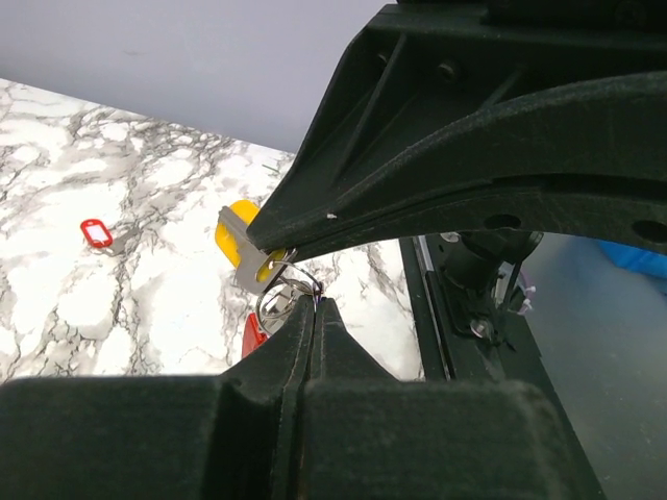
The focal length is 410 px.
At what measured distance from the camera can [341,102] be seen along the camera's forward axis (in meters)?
0.134

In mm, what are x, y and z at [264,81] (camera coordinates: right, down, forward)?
(-118, -284, 666)

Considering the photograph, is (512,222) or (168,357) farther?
(168,357)

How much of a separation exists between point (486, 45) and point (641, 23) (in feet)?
0.102

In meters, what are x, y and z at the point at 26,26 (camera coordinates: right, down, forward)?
(-0.467, -0.344, 0.610)

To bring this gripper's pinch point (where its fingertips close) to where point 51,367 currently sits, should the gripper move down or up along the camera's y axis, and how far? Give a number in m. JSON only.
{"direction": "down", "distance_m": 0.070}

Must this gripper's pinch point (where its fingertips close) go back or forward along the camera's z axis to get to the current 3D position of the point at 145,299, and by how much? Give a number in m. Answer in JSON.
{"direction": "forward", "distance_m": 0.244}

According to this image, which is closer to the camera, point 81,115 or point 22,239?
point 22,239

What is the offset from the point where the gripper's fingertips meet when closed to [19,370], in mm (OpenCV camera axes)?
(-238, 70, 162)

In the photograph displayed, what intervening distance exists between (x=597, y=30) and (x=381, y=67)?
0.070 meters

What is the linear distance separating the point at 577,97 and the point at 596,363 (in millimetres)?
553

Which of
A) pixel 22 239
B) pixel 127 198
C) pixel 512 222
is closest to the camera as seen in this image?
pixel 512 222

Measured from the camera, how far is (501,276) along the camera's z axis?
52.3 centimetres

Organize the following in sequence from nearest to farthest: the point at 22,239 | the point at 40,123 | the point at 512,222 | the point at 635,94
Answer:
the point at 635,94 < the point at 512,222 < the point at 22,239 < the point at 40,123

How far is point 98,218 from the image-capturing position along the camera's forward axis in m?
0.456

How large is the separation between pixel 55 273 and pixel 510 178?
425 mm

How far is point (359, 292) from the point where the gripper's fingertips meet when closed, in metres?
0.342

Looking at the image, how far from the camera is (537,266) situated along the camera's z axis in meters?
0.646

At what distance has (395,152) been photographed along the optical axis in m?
0.113

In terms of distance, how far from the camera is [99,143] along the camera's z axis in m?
0.561

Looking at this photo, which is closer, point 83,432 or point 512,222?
point 83,432

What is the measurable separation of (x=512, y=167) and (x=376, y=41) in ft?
0.216

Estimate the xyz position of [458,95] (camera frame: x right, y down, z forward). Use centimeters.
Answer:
(3.3, -4.3, 10.9)

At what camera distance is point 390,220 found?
115 mm

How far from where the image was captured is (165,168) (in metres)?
0.562

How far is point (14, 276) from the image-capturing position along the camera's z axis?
370 millimetres

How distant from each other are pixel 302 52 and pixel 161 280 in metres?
0.430
